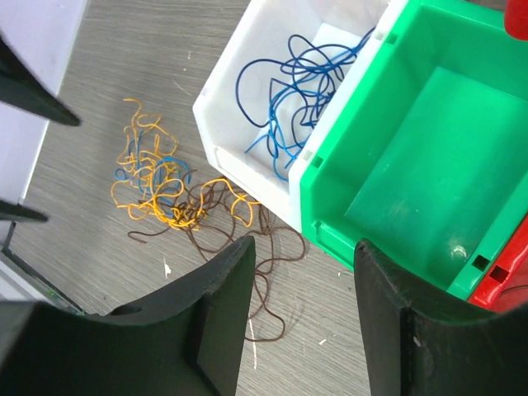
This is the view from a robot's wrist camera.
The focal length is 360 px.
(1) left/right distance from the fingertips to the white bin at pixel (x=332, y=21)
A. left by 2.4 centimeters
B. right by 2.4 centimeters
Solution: B. right by 2.4 centimeters
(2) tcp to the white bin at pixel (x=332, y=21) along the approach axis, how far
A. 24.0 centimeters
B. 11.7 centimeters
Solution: A. 24.0 centimeters
